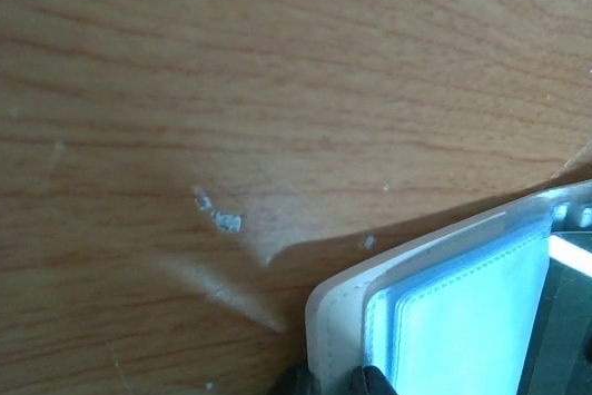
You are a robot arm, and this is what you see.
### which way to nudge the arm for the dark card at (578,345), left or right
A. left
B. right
B

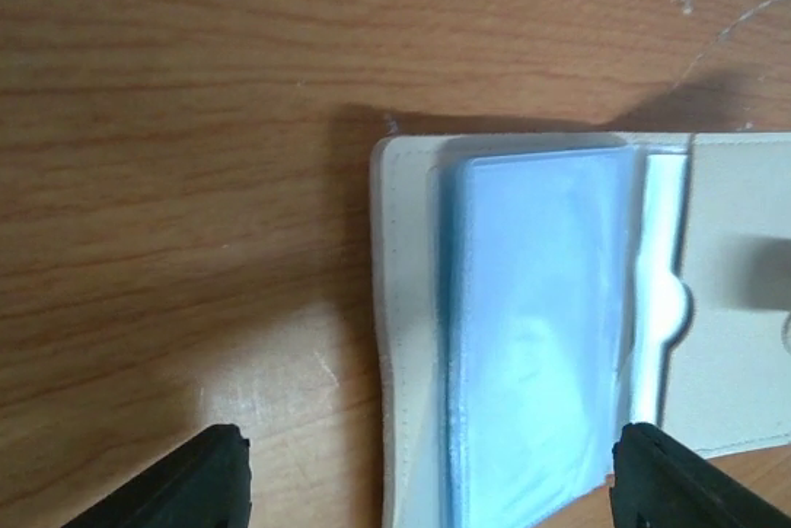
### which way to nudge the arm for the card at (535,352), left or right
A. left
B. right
B

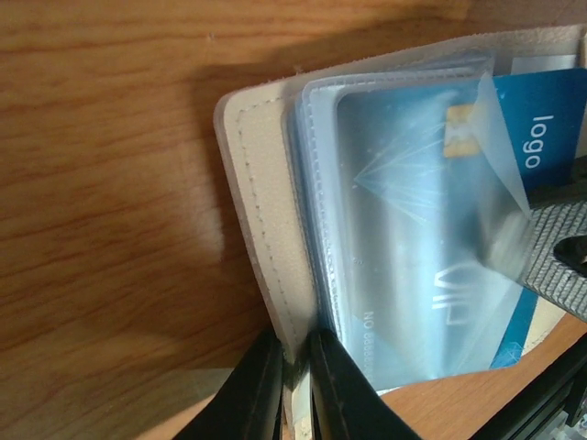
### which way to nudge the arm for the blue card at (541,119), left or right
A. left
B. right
B

